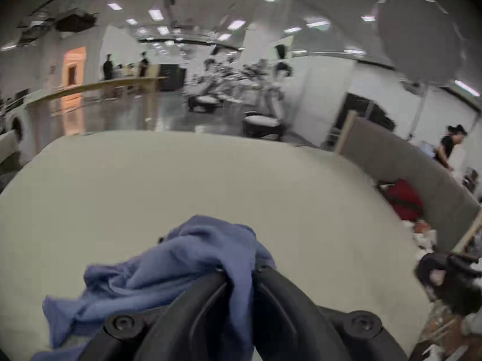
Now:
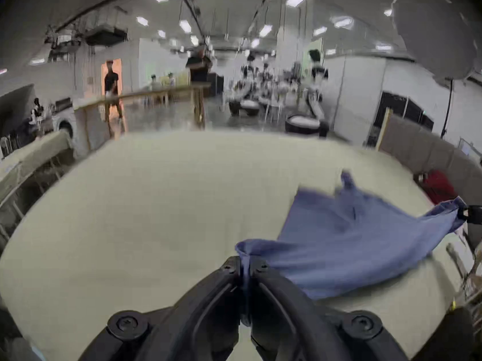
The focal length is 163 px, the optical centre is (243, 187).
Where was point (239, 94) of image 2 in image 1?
[198, 89]
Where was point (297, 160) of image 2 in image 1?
[242, 172]
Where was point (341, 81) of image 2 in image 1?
[305, 80]
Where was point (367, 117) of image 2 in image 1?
[328, 118]
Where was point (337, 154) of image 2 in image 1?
[294, 161]
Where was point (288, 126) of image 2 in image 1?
[244, 124]
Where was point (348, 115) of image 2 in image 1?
[309, 115]
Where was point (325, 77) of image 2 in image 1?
[288, 76]
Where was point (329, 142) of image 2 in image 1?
[288, 147]
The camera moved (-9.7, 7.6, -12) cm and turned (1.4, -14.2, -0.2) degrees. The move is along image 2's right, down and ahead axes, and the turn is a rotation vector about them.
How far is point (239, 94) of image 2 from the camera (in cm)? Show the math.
Match in image 1: (198, 89)
Lens distortion: too large to triangulate
Depth: about 331.7 cm
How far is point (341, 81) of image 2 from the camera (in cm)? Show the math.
Match in image 1: (305, 80)
Lens distortion: too large to triangulate
Depth: about 247.4 cm
